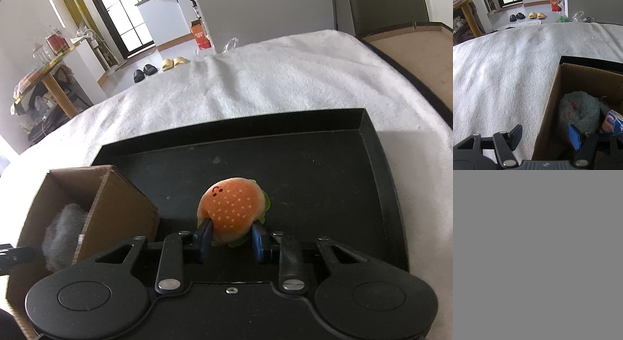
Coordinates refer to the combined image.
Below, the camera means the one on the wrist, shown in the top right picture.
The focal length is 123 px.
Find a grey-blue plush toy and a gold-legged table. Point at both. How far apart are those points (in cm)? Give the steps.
Grey-blue plush toy: pixel (578, 111), depth ≈ 18.5 cm
Gold-legged table: pixel (464, 9), depth ≈ 63.0 cm
Gap across the image ≈ 102.1 cm
Depth gap = 63.0 − 18.5 = 44.5 cm
Straight-line distance = √(gap across the image² + depth gap²) = √(102.1² + 44.5²) = 111.4 cm
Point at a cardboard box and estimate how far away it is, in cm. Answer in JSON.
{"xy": [551, 103], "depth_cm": 17.7}
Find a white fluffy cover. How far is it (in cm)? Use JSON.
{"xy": [489, 73], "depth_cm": 36.5}
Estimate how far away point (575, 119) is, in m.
0.174
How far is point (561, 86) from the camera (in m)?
0.229
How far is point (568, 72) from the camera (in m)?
0.203
